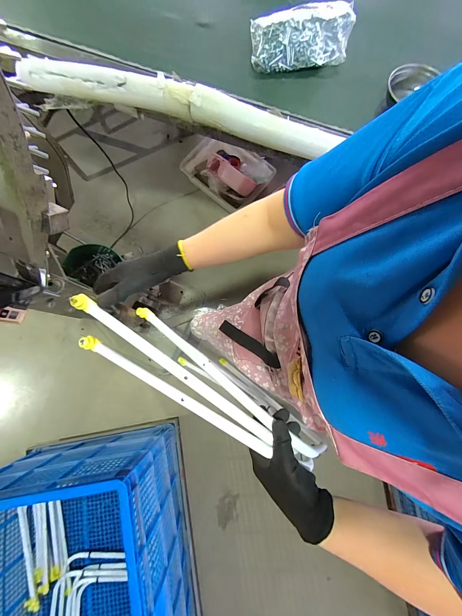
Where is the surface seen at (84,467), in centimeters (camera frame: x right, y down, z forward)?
(-48.8, 53.0, 88.3)

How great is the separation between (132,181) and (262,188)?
92.1 cm

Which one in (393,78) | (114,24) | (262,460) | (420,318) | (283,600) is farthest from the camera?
(283,600)

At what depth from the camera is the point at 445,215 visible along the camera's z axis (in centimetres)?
16.1

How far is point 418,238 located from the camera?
171 millimetres

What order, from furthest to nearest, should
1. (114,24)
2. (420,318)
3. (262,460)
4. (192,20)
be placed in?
(114,24) → (192,20) → (262,460) → (420,318)

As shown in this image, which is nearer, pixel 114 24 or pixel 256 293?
pixel 256 293

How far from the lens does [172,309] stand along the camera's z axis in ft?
4.50

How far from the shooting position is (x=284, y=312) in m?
0.42

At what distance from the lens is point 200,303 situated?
1442 mm

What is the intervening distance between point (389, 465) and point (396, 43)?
1340 mm

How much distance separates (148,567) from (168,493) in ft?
0.99

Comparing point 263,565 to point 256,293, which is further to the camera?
point 263,565

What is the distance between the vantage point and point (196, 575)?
1212mm

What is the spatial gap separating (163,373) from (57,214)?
47.94 inches

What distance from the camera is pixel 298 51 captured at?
0.66 metres

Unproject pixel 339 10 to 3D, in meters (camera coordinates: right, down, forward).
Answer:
(0.287, -0.790, 0.633)

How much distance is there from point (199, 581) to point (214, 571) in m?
0.08

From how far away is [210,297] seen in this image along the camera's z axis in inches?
57.97

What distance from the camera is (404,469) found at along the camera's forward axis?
0.19 meters

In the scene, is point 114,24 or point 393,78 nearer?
point 393,78

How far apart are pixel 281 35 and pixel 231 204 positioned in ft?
3.08

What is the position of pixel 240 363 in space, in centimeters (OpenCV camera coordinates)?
(2.5, 13.8, 64.4)
